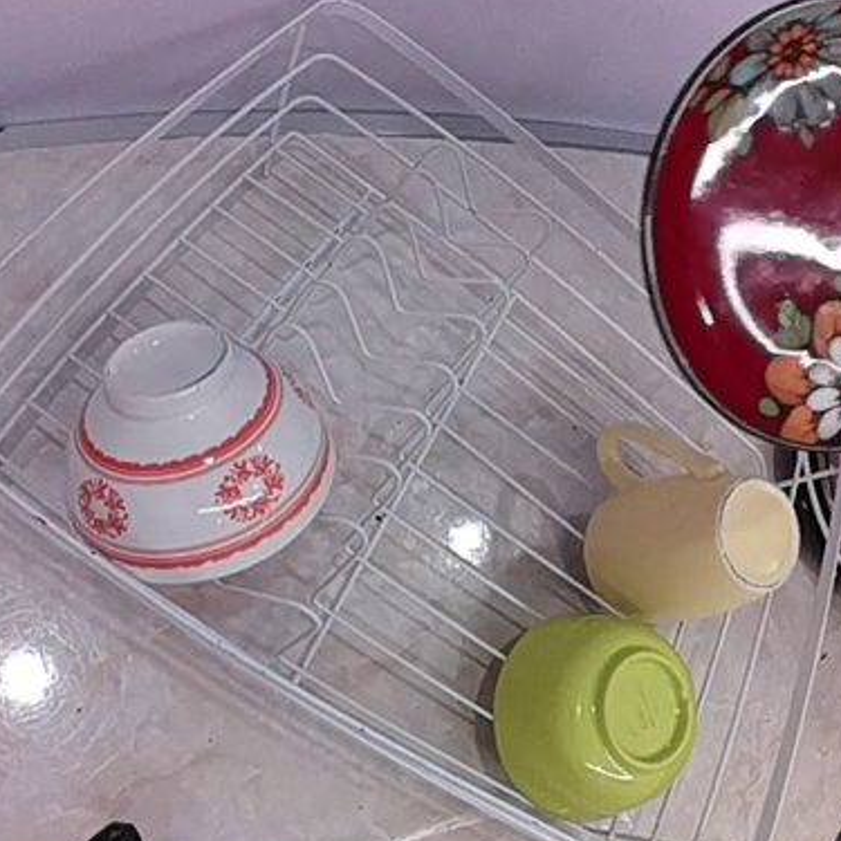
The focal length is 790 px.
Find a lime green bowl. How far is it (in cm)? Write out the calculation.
Pixel: (595, 705)
Edges: (595, 617), (595, 817)
Apparent size = 817 - 617 = 200 px
Actual size ~ 9.7 cm
Distance from the camera = focal length * actual size / apparent size = 790 * 9.7 / 200 = 38.3 cm
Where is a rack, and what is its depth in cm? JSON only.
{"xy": [440, 279], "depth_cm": 48.3}
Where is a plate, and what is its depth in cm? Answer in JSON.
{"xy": [833, 290], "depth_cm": 24.6}
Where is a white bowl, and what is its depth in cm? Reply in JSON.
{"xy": [200, 451], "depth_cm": 26.0}
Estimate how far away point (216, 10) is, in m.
0.372
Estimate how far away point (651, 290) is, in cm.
23.1
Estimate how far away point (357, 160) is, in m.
0.483
